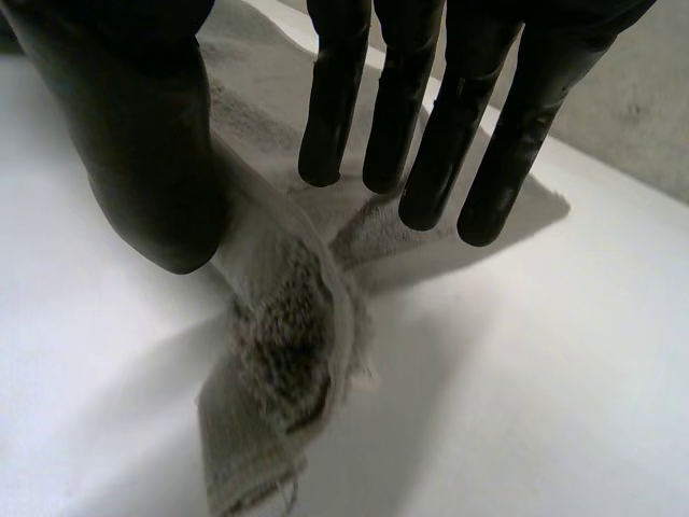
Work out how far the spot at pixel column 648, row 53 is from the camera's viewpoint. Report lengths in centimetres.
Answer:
53.7 cm.
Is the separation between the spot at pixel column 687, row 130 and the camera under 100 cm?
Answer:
Yes.
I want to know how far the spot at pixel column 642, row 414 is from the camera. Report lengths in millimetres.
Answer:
187 mm.
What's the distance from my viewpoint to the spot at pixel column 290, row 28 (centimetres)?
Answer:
67.2 cm.
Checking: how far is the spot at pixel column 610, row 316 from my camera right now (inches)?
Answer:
9.8 in.
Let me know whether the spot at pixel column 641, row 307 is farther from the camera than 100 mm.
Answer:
Yes.
